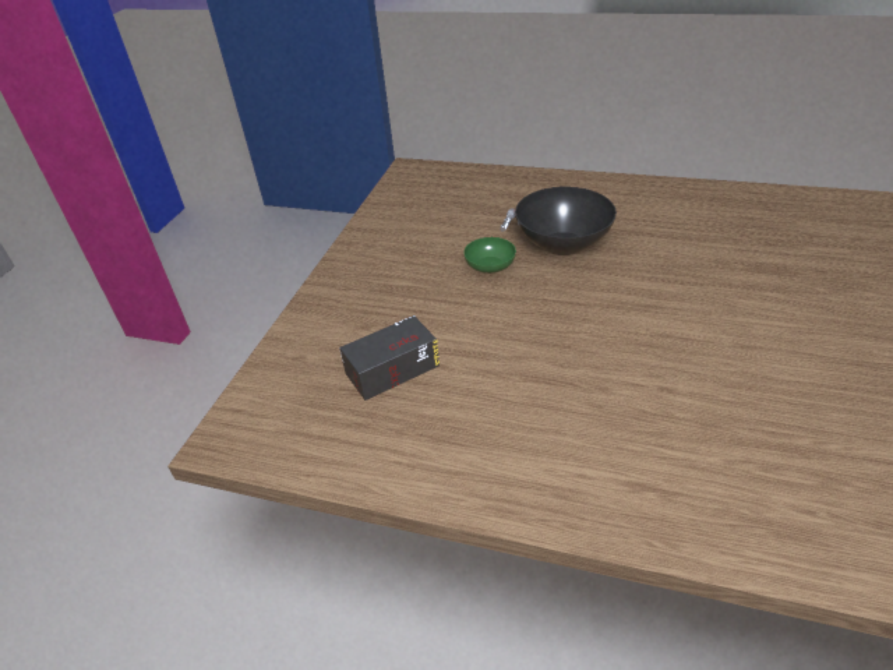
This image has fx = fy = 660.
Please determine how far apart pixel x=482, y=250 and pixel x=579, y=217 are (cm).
17.8
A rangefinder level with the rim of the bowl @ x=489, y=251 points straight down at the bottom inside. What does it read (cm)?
2.5
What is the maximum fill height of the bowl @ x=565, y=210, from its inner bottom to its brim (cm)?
6.1
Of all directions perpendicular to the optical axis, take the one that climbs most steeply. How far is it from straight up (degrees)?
41
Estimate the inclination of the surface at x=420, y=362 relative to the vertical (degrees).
0
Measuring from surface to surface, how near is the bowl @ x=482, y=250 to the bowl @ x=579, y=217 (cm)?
2.4
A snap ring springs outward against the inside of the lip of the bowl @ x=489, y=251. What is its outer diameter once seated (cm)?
7.9
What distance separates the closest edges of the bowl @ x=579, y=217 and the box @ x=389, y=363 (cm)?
24.5
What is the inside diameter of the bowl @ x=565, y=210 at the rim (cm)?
15.4
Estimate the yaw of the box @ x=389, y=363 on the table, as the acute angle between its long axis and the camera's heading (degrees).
62
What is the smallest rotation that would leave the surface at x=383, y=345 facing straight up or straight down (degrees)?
0
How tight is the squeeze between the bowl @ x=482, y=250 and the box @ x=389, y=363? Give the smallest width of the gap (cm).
16.6
